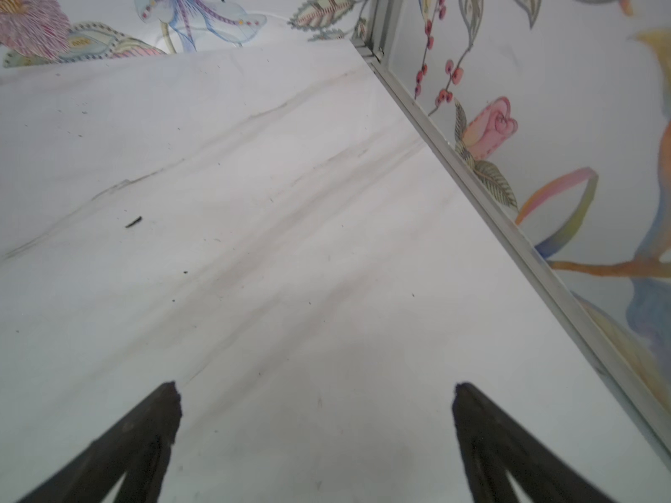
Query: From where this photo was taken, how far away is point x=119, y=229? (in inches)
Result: About 7.9 inches.
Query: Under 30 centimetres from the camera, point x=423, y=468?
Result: Yep
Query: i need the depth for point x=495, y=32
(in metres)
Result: 0.288 metres, roughly.
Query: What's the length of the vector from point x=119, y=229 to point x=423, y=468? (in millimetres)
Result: Straight line: 247 millimetres.
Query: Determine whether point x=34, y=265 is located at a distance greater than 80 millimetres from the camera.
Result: Yep
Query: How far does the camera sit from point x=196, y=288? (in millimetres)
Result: It's 187 millimetres away.
